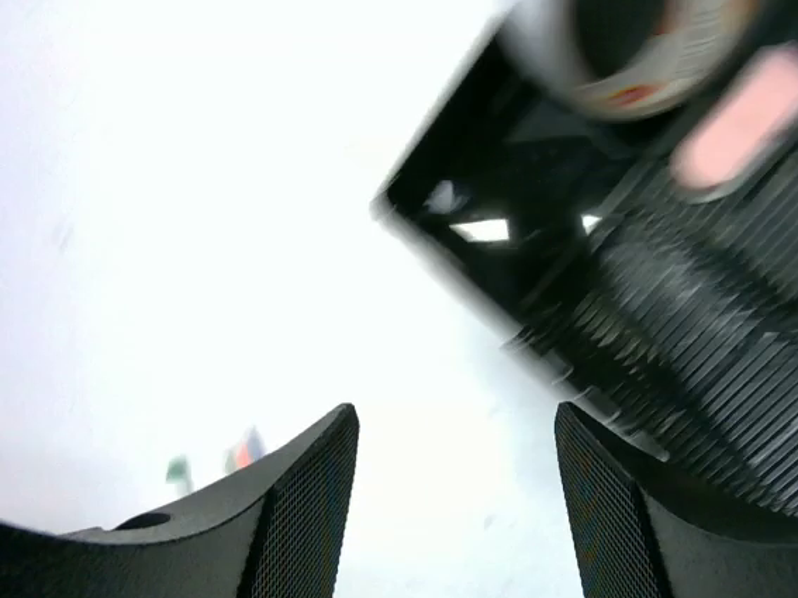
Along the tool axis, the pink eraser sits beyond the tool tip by 12.2 cm.
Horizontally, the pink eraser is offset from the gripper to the right.
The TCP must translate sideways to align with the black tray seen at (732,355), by 12.6 cm right.
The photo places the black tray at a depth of 25.4 cm.
